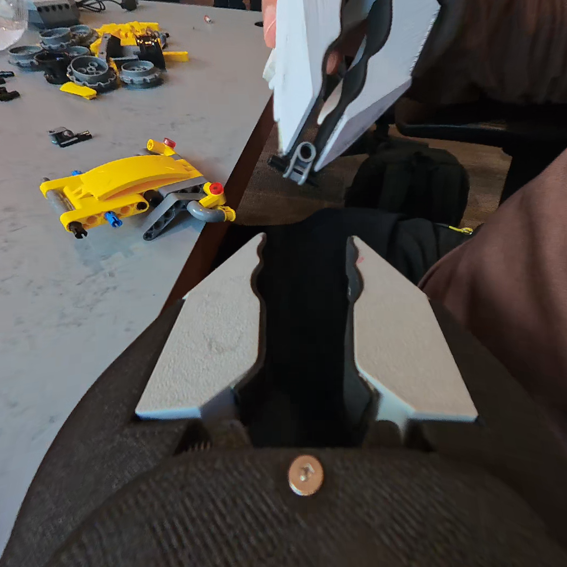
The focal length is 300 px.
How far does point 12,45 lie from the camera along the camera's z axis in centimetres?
37.4

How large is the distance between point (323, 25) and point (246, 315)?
112mm

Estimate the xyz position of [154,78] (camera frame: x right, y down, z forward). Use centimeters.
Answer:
(-12.7, -20.6, 30.0)

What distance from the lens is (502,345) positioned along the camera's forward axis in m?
0.145

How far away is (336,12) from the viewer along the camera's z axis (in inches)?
4.23

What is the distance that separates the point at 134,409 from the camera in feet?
0.224

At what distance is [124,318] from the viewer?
151 mm

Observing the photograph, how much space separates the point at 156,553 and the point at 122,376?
0.039m

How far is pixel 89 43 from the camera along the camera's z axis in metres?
0.347

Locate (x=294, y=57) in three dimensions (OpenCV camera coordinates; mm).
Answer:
(5, -86, 108)

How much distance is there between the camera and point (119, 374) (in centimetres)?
7.6

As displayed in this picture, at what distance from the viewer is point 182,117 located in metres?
0.268

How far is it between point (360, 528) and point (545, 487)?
34 mm

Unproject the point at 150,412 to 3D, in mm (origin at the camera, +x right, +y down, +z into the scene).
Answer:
(-27, 27, 67)

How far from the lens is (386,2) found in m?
0.116

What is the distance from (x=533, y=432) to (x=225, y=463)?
0.196ft

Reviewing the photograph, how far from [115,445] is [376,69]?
0.491 ft

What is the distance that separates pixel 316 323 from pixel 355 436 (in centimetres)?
10.7
